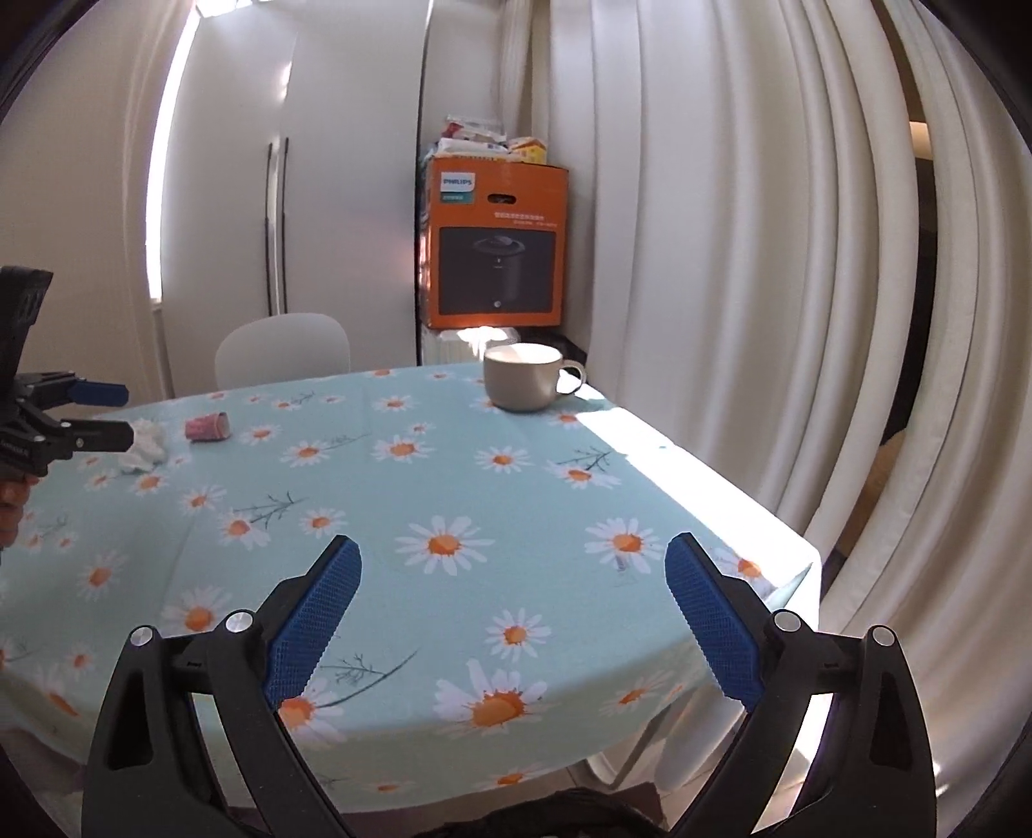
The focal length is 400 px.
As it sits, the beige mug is 6.9 centimeters tall.
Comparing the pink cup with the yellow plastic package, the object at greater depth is the yellow plastic package.
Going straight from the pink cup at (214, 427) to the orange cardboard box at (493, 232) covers 96.0 centimeters.
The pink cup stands 2.9 centimeters high.
